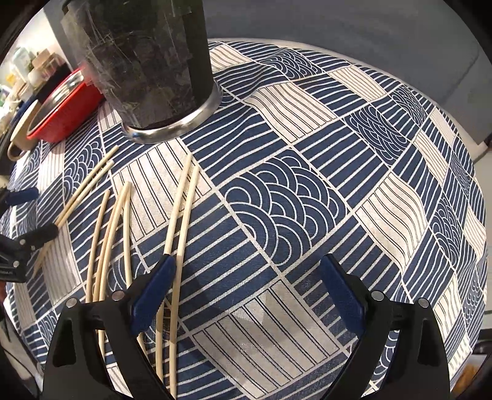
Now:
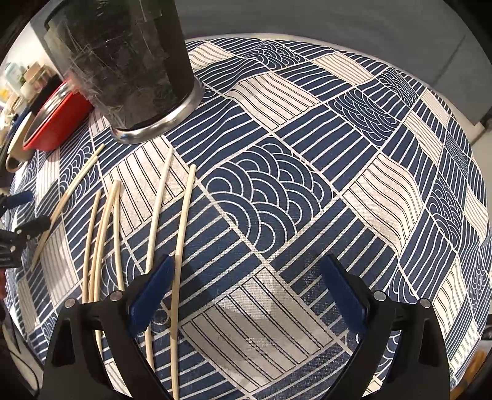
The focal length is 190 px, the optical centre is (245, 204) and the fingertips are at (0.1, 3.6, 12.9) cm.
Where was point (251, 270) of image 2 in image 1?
[267, 282]
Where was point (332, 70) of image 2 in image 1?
[348, 84]
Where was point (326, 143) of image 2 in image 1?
[342, 160]
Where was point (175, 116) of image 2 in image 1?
[192, 119]
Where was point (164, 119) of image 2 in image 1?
[181, 121]
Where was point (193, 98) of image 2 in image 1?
[211, 101]
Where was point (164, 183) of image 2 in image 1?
[181, 190]
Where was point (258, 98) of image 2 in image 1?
[277, 108]
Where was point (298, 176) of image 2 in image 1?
[315, 191]
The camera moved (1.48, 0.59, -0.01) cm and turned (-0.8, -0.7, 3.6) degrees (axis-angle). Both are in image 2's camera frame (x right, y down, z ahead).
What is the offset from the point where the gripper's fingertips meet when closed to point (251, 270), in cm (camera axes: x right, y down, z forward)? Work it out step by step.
In image 1: (267, 282)
Lens distortion: small
Corrected for the turn = (267, 282) rotated by (0.8, 0.7, -3.6) degrees = (274, 277)
Parallax in x = 274 − 251 = 23 px
Pixels from centre = 274 − 245 = 29 px
Depth = (focal length × move right − pixels from centre × move ahead) ÷ parallax = (190 × 1.48 − 29 × (-0.01)) ÷ 23 = (281.2 − (-0.29)) ÷ 23 = 281.49 ÷ 23 = 12.2 cm
Right of the camera ≈ 0.5 cm
Down from the camera ≈ 4.4 cm
Offset = (right, down, depth) − fingertips = (0.5, 4.4, 12.2) − (0.1, 3.6, 12.9) = (0.4, 0.8, -0.7) cm
Between the fingers? yes
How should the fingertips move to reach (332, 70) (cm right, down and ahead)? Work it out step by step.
In image 1: (348, 84)
Lens distortion: too large to triangulate
Depth ≈ 18.7 cm
Right of the camera ≈ 11.7 cm
Down from the camera ≈ -18.1 cm
Offset = (right, down, depth) − fingertips = (11.7, -18.1, 18.7) − (0.1, 3.6, 12.9) = (11.6, -21.7, 5.8) cm
Between the fingers? no
